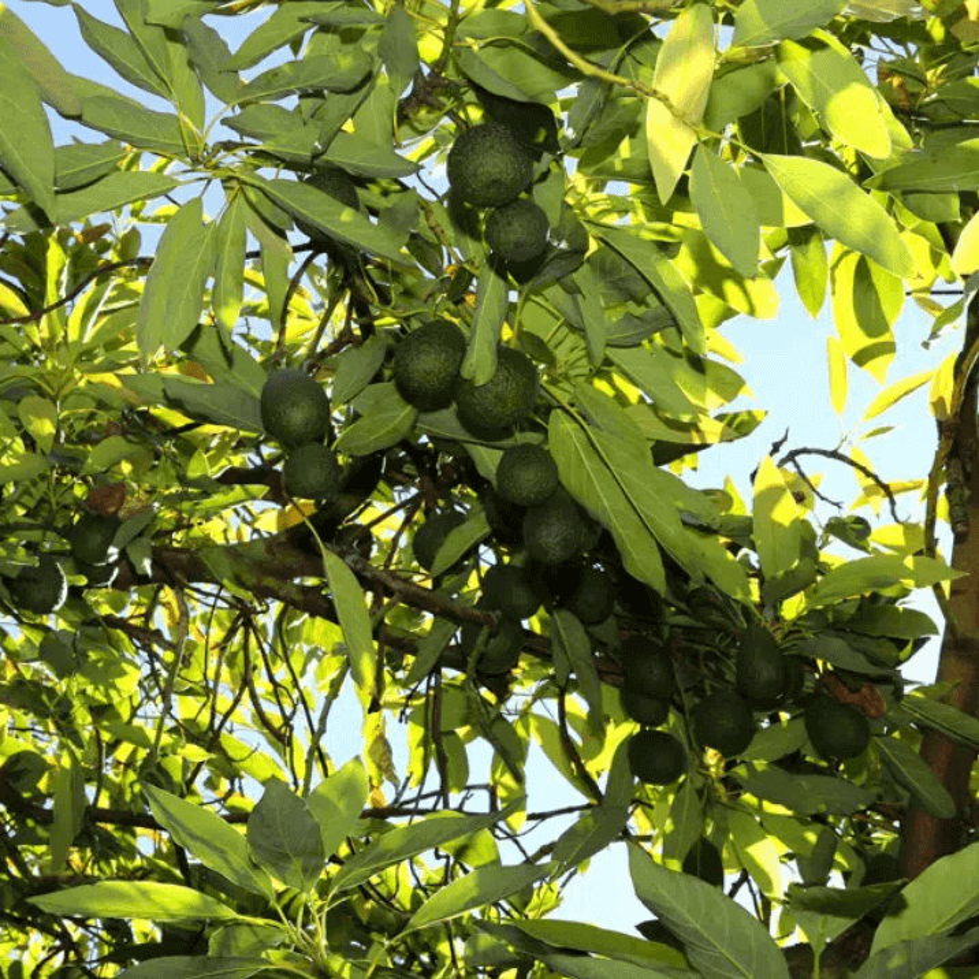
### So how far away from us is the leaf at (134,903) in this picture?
1.78 m

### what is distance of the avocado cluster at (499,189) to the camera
1.92 m

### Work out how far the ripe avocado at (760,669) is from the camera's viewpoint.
2.40 m

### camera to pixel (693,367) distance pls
2.25 m

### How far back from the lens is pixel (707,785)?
2.72 m

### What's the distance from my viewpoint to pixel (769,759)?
2.61 m

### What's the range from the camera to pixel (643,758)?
2.59 m

